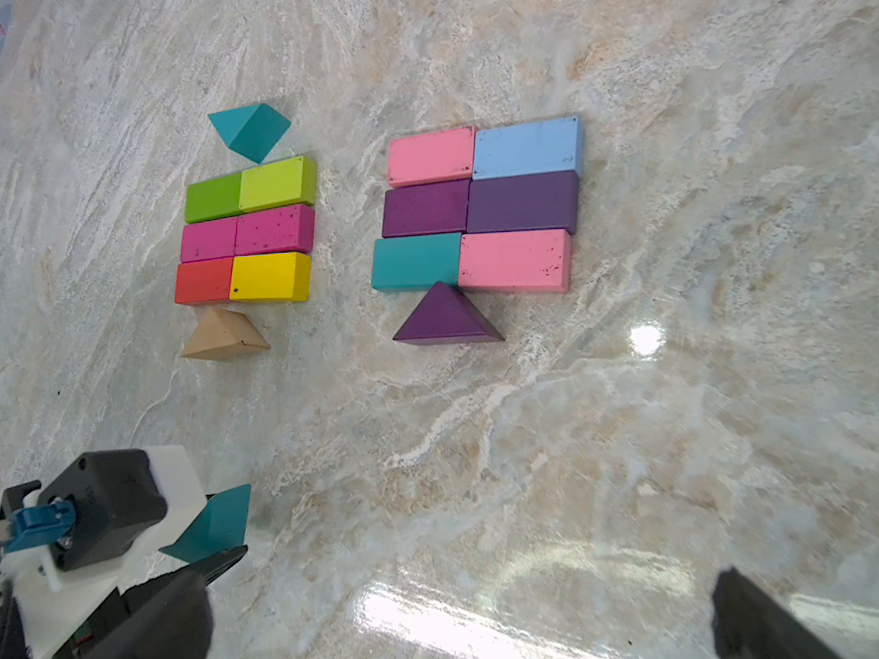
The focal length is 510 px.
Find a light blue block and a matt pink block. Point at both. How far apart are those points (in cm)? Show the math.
Light blue block: pixel (529, 146), depth ≈ 28.9 cm
Matt pink block: pixel (513, 261), depth ≈ 28.2 cm
Difference in the image plane ≈ 6.1 cm
Depth difference = 28.9 - 28.2 = 0.7 cm
Distance = √(difference in the image plane² + depth difference²) = √(6.1² + 0.7²) = 6.1 cm
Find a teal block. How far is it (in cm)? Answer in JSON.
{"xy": [417, 261], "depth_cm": 30.9}
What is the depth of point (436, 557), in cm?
28.8
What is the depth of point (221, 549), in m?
0.300
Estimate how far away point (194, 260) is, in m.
0.393
